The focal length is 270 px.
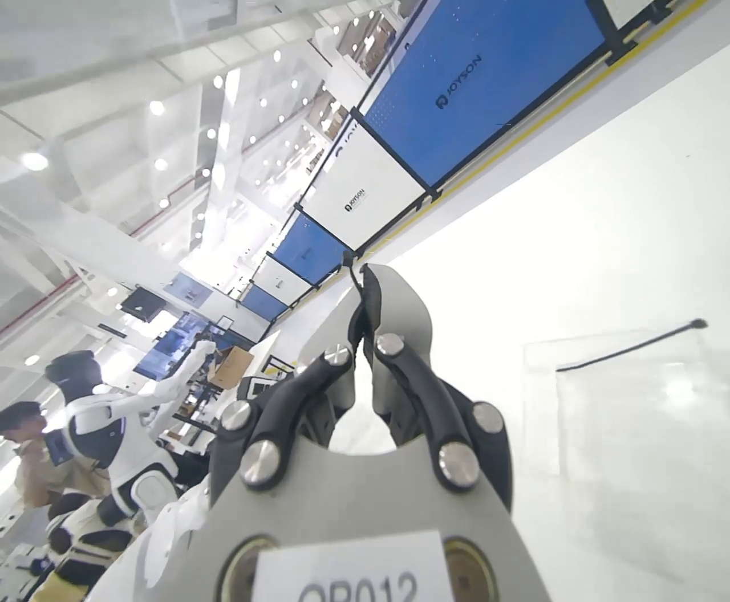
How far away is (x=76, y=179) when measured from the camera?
4.372m

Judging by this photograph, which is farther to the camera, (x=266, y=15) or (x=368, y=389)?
(x=266, y=15)

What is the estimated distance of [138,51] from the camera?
14.721 feet

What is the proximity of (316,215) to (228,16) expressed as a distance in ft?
19.184

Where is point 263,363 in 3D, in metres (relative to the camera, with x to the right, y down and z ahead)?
(-0.626, 0.453, 1.516)

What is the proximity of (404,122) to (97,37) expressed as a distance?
549.4cm

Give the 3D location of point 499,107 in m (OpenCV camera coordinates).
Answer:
(0.939, -1.296, 1.856)

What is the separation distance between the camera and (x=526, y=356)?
0.249 meters

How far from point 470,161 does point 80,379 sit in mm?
2935

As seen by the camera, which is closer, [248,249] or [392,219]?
[392,219]

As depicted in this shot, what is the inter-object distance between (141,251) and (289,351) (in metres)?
3.509

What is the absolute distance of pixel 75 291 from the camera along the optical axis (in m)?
4.760

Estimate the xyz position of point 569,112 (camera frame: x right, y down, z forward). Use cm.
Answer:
(119.1, -104.2, 153.8)

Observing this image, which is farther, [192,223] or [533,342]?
[192,223]

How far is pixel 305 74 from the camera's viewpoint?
6783 millimetres

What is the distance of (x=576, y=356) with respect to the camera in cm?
21.4

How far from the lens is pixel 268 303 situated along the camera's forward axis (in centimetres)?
465.8

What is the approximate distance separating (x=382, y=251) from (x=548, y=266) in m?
2.415

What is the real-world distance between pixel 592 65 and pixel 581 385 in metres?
2.343

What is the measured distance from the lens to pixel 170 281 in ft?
14.844

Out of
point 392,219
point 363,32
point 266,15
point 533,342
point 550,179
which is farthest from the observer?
point 363,32

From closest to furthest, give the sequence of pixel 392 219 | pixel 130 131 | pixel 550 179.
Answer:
pixel 550 179 → pixel 392 219 → pixel 130 131

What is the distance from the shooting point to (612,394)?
18.1 cm
